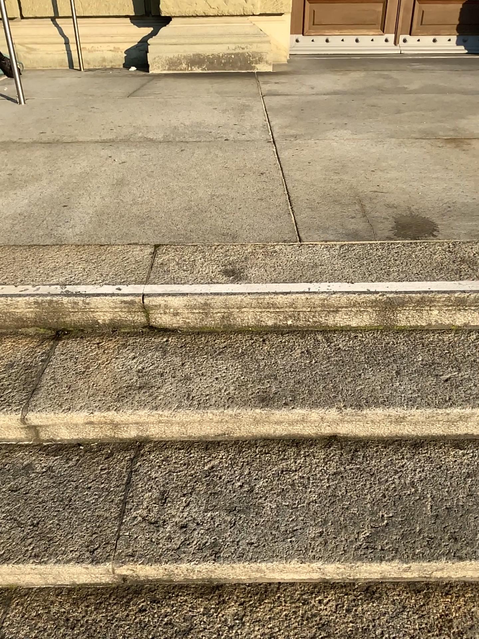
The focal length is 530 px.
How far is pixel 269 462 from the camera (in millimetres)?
1306

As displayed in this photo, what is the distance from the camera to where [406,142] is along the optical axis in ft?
9.30

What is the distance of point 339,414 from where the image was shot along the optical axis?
51.6 inches

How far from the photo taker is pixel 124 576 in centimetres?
118

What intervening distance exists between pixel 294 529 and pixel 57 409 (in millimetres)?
631

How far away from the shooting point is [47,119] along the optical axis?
11.4 ft

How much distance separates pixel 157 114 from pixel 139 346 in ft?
8.33

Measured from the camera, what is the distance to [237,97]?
4.13 m

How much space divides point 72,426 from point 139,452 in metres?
0.19

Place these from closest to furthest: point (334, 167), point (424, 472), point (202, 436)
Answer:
point (424, 472), point (202, 436), point (334, 167)

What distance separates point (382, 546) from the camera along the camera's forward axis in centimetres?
110

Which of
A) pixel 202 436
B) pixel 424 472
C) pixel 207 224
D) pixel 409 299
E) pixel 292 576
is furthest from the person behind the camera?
pixel 207 224

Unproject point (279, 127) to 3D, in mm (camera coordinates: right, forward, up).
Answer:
(246, 3182, 1113)

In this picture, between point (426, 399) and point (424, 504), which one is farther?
point (426, 399)

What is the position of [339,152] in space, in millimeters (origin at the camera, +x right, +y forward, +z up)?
(510, 2680, 811)

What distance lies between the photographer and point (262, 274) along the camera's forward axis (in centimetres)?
154

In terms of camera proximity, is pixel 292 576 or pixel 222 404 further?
pixel 222 404

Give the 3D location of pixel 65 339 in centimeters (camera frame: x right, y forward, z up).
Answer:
(-50, 152, -8)

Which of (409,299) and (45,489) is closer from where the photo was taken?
(45,489)

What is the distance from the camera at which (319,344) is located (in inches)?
58.7

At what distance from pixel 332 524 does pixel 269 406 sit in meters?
0.31

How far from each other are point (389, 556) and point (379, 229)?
1.09 meters

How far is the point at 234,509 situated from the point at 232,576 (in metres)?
0.15
